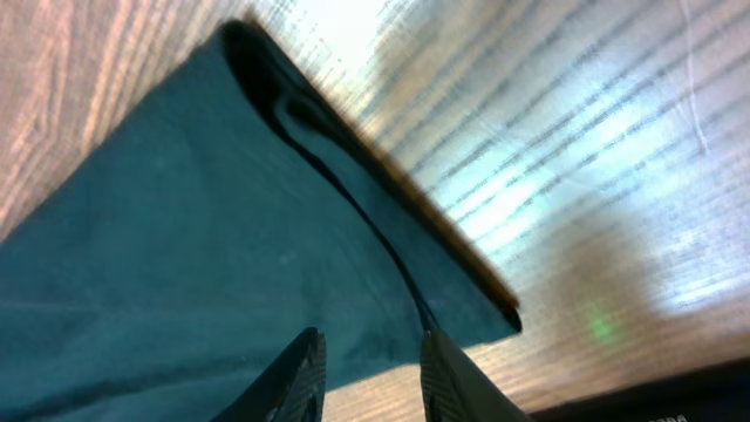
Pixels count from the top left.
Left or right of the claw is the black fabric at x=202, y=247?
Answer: left
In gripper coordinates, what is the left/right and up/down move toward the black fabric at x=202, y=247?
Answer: 3.3 inches to the left; 0.9 inches down
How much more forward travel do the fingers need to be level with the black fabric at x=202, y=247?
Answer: around 3.5 inches
